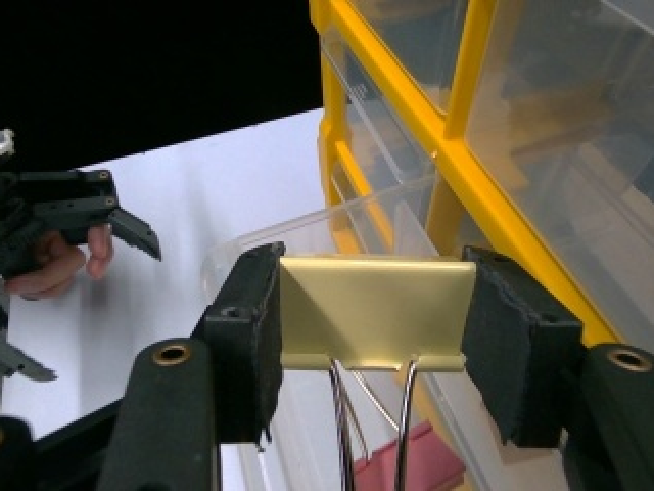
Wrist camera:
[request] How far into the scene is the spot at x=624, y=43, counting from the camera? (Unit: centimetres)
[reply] 9.5 centimeters
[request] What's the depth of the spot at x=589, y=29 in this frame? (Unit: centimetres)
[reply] 10.2 centimeters
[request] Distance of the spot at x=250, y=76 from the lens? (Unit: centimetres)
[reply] 66.0 centimeters
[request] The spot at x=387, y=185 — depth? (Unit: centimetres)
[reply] 25.2 centimeters
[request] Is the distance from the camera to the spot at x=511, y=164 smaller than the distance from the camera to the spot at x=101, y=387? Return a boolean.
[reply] true
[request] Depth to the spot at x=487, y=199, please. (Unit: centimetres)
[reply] 14.8 centimeters
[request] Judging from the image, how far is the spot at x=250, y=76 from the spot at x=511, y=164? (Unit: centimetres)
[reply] 59.4 centimeters
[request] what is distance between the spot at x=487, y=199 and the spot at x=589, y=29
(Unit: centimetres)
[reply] 5.8 centimeters
